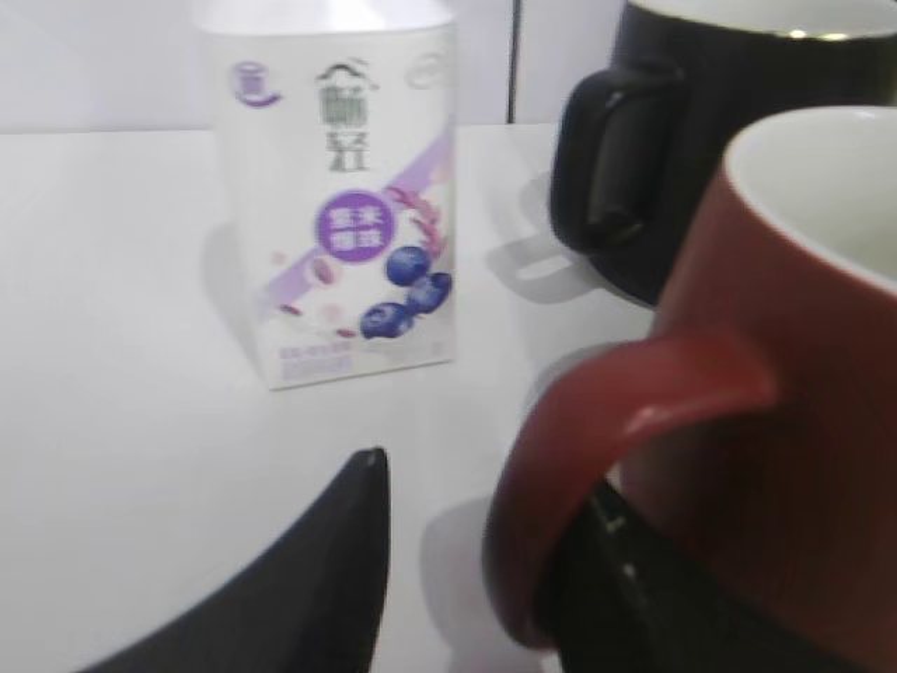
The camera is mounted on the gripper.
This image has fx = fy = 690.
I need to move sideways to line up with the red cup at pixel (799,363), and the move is 46 millimeters right.
